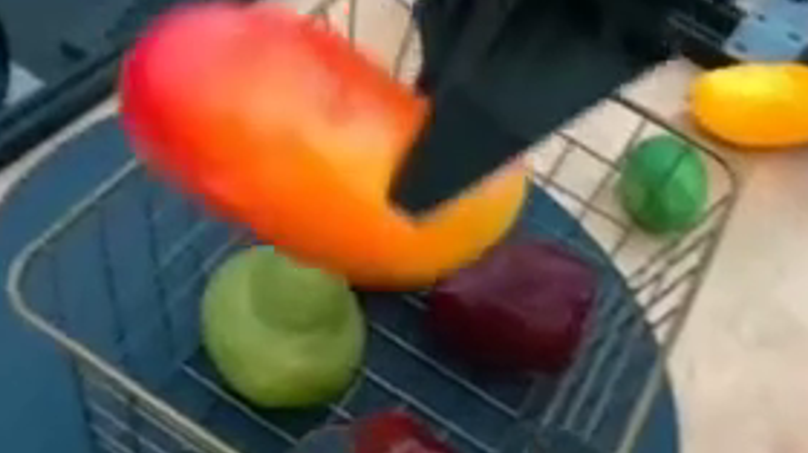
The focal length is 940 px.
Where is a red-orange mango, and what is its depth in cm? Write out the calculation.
Position in the image: (301, 137)
Edges: (147, 29), (468, 260)
Apparent size = √((468 − 147)² + (260 − 29)²) = 395 px
Real size ≈ 12.0 cm
Depth = focal length × real size ÷ apparent size = 940 × 12.0 ÷ 395 = 28.6 cm
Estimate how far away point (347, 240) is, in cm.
27.8
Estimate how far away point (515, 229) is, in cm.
56.8
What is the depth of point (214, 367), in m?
0.463
